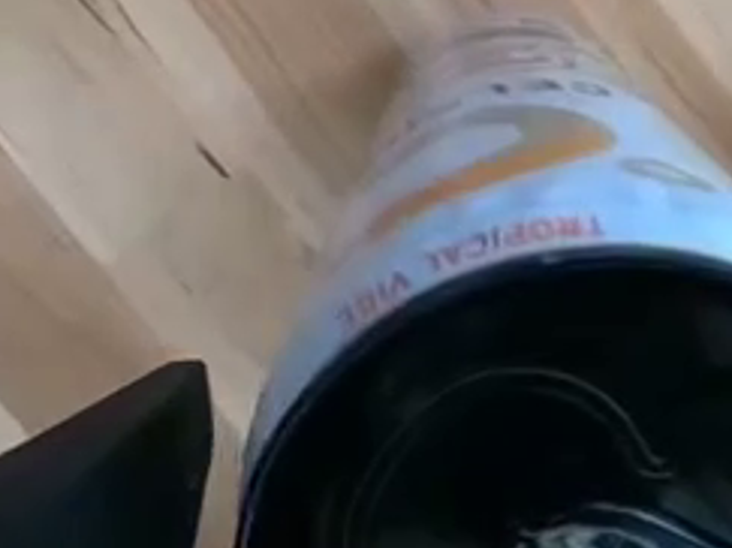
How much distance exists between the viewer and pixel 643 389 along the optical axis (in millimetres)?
70

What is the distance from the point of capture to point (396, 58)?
0.708 feet

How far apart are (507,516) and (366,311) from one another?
0.019 metres

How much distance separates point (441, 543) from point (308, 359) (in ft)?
0.057

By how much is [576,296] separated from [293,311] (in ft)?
0.568

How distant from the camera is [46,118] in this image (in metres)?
0.227

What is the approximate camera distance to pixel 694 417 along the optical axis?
0.230ft

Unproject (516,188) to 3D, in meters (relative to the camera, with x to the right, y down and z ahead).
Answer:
(0.012, -0.007, 0.077)

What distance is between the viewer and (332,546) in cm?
7.5

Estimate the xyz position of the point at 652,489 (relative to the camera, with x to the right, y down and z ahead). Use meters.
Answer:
(0.021, 0.016, 0.071)

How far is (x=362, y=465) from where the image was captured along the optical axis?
0.073m

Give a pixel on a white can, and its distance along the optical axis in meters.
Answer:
[579,386], 0.069 meters

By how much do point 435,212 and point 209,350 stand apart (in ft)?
0.567

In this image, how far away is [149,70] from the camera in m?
0.221

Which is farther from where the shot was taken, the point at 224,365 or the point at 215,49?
the point at 224,365

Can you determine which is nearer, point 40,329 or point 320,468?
point 320,468

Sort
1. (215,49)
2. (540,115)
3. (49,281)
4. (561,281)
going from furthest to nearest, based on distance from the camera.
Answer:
(49,281)
(215,49)
(540,115)
(561,281)

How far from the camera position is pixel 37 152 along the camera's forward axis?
23.0 cm
